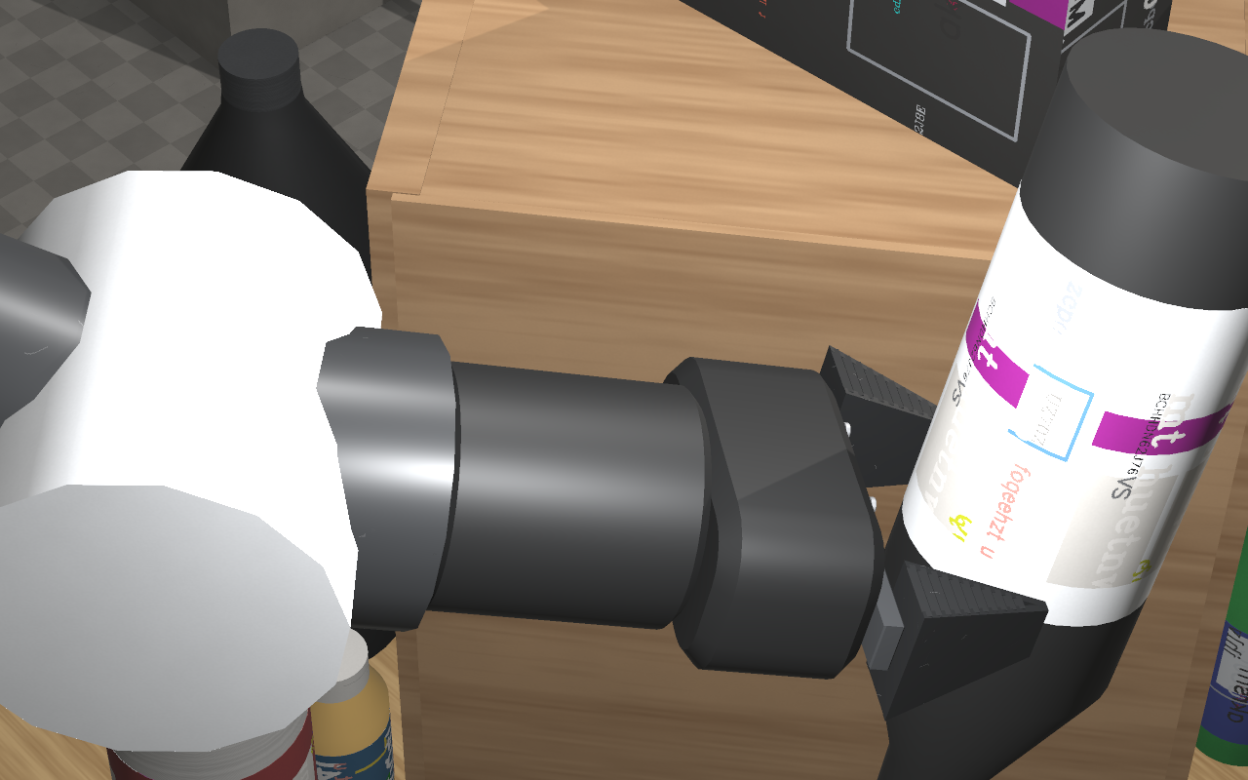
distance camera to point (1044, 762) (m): 1.145
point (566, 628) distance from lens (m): 1.128
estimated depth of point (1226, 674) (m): 1.243
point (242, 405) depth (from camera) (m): 0.761
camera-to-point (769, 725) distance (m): 1.152
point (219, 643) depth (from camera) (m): 0.774
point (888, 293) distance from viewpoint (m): 0.984
